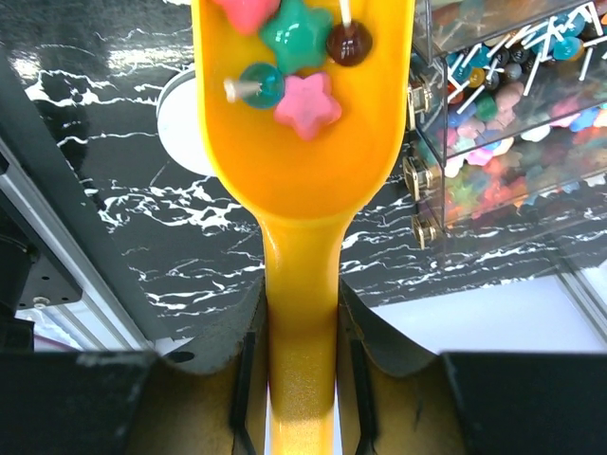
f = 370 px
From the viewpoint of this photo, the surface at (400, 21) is 3.7 inches away.
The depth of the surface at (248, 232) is 14.6 inches.
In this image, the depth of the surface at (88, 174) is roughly 11.0 inches.
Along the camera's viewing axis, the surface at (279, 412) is 4.4 inches out.
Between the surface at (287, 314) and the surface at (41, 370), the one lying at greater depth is the surface at (287, 314).
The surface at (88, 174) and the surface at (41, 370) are 11.4 inches apart.
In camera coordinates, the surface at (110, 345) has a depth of 19.4 inches.
